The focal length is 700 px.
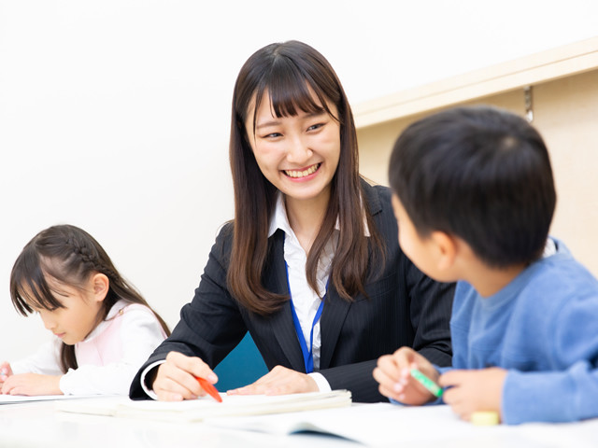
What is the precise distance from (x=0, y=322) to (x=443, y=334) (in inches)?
70.6

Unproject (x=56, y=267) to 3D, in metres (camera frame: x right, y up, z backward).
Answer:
(-0.69, -0.12, -1.98)

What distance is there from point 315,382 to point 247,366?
70 centimetres

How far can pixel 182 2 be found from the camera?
2973 mm

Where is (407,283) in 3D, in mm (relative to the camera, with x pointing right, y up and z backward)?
(222, -121, -1427)

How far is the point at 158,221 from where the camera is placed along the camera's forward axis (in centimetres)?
284

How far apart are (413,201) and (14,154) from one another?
2098mm

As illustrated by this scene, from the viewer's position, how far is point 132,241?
9.08 ft

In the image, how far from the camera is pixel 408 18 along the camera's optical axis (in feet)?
8.98

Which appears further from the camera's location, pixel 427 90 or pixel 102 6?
pixel 102 6

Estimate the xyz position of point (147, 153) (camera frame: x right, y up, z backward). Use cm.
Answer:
(-61, 29, -283)

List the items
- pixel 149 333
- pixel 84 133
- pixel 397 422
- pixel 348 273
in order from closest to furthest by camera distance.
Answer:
1. pixel 397 422
2. pixel 348 273
3. pixel 149 333
4. pixel 84 133

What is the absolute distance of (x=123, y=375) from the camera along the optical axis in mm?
1645

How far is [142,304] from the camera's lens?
2.07 meters

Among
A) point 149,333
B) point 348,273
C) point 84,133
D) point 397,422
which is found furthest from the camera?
point 84,133

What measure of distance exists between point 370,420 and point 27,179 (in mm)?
2119

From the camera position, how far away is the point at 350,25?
300 centimetres

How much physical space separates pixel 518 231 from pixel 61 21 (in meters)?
2.34

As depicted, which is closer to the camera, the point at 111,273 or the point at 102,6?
the point at 111,273

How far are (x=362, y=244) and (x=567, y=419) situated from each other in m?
0.77

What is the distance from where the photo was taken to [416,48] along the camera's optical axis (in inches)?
107

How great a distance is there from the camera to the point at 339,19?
304 centimetres

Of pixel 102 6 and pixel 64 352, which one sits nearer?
pixel 64 352
